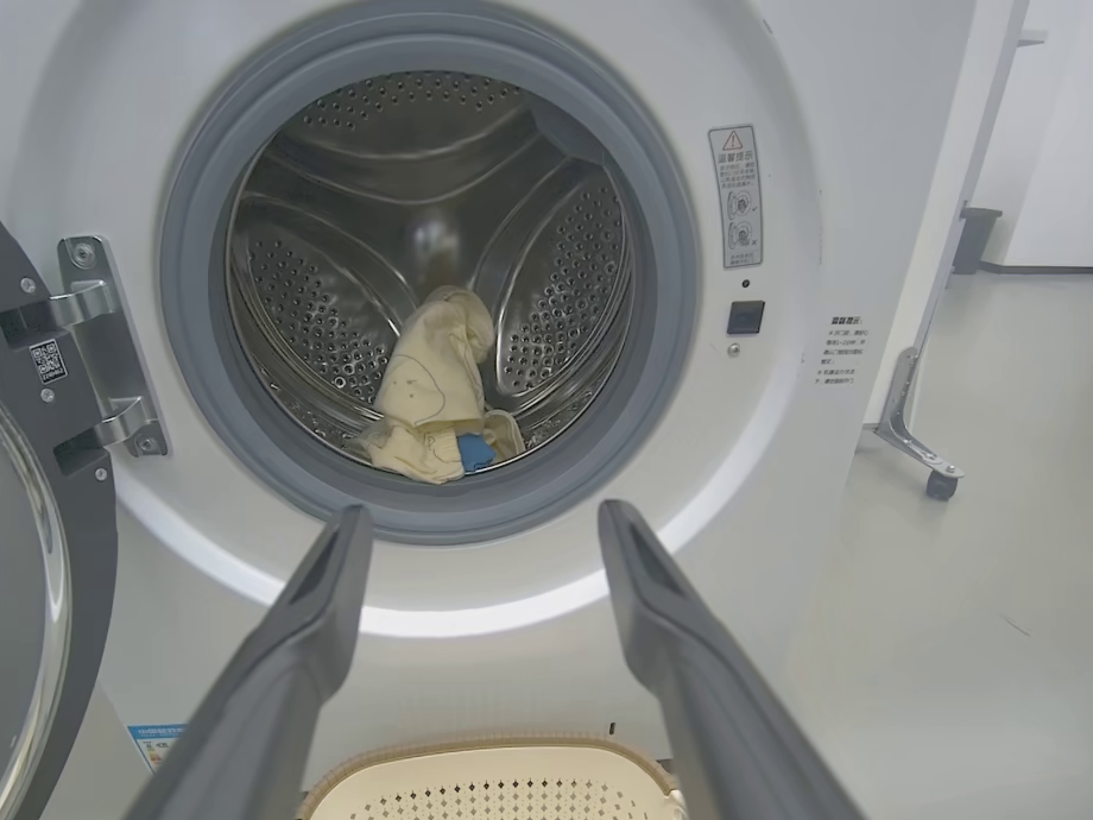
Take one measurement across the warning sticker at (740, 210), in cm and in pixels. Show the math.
Actual span ~ 7.2 cm
Edge pixels: (731, 128), (746, 265)
Span in the image = sqrt((746 - 731)**2 + (265 - 128)**2) = 138 px
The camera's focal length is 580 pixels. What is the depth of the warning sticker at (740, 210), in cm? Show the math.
Distance from the camera = focal length * actual span / span in the image = 580 * 7.2 / 138 = 30.3 cm
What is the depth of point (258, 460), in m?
0.378
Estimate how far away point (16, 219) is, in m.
0.288
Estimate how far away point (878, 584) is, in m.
0.939
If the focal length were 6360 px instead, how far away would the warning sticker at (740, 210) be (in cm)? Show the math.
Distance from the camera = focal length * actual span / span in the image = 6360 * 7.2 / 138 = 331.8 cm
